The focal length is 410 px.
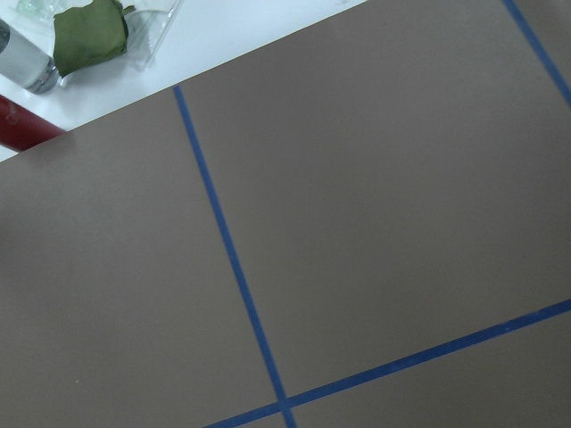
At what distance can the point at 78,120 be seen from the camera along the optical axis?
2.135 ft

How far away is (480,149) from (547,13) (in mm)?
177

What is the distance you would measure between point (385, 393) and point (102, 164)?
16.35 inches

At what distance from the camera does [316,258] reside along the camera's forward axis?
1.460ft

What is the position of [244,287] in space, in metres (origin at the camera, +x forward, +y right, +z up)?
(0.452, -0.045, -0.078)

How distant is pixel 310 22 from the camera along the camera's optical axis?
60.7cm

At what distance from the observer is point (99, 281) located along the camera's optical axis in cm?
48.2

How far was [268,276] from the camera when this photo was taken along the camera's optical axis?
0.45 meters

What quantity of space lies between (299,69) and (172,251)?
260 millimetres

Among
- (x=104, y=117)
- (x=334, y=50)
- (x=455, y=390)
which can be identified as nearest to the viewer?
(x=455, y=390)

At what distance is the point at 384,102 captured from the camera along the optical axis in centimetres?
46.7

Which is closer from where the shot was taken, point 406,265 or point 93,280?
point 406,265

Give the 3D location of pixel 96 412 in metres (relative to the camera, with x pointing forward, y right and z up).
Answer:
(0.452, -0.207, -0.214)

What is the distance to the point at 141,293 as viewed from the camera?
470 millimetres

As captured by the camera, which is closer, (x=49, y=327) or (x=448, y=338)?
(x=448, y=338)

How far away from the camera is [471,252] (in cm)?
41.7

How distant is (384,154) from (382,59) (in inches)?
4.55

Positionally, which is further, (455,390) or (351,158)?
(351,158)

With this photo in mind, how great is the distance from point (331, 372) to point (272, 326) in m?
0.07

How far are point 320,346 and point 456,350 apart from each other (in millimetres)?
131

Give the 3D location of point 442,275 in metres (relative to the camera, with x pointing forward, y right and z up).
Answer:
(0.418, 0.158, -0.059)

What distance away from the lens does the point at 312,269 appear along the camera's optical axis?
1.453 feet

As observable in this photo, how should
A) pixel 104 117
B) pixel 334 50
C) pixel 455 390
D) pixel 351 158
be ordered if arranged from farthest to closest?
pixel 104 117 → pixel 334 50 → pixel 351 158 → pixel 455 390
